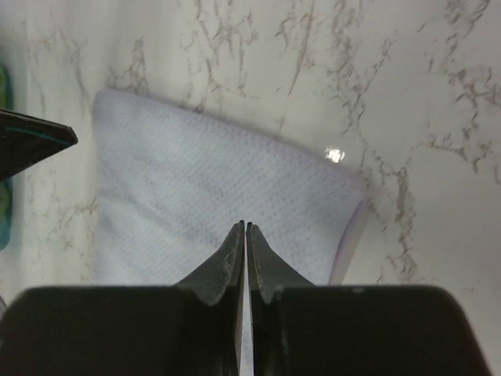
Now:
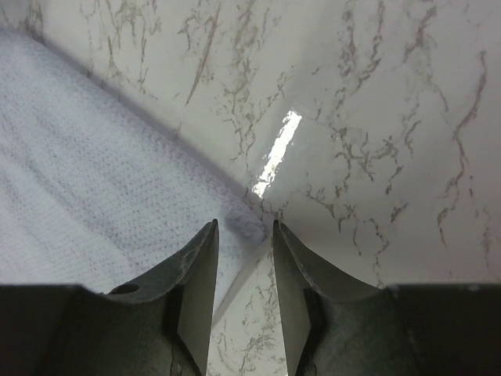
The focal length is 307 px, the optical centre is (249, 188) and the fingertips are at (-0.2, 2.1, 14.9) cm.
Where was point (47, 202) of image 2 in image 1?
[146, 229]
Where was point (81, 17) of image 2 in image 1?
[180, 51]
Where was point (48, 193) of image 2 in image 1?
[147, 219]
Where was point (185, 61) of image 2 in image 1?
[284, 57]
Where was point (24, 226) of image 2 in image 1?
[124, 259]
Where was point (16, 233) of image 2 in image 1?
[117, 268]
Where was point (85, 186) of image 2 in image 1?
[181, 201]
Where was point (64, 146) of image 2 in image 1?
[159, 172]
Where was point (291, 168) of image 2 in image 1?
[409, 124]
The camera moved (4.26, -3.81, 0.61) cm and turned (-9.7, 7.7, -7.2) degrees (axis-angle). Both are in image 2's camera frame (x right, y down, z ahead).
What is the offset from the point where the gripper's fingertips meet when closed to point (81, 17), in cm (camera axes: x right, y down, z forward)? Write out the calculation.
In image 1: (180, 51)
Lens distortion: small
With the camera's turn undone = (180, 51) rotated by (9.7, -7.7, 7.2) degrees = (150, -36)
Parallax in x = 150 - 81 = 69 px
Pixels from centre = 150 - 249 = -99 px
Depth = (focal length * move right - pixels from centre * move ahead) / parallax = (307 * 4.26 - (-99) * 0.61) / 69 = (1307.82 - (-60.39)) / 69 = 1368.21 / 69 = 19.8 cm
Right of the camera ~ -11.0 cm
Down from the camera ~ -11.2 cm
Offset = (right, down, depth) - fingertips = (-11.0, -11.2, 19.8) - (-0.2, 2.1, 14.9) = (-10.8, -13.3, 4.9) cm
Between the fingers? no
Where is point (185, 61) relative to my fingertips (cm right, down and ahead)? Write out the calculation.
In image 1: (284, 57)
Lens distortion: small
With the camera's turn undone = (284, 57) rotated by (9.7, -7.7, 7.2) degrees = (265, -5)
Parallax in x = 265 - 185 = 80 px
Pixels from centre = 265 - 249 = 16 px
Depth = (focal length * move right - pixels from centre * move ahead) / parallax = (307 * 4.26 - 16 * 0.61) / 80 = (1307.82 - 9.76) / 80 = 1298.06 / 80 = 16.2 cm
Right of the camera = (x - centre x) * depth / focal length = (185 - 249) * 16.2 / 307 = -3.4 cm
Down from the camera = (y - centre y) * depth / focal length = (61 - 188) * 16.2 / 307 = -6.7 cm
Offset = (right, down, depth) - fingertips = (-3.4, -6.7, 16.2) - (-0.2, 2.1, 14.9) = (-3.2, -8.8, 1.3) cm
Between the fingers? no
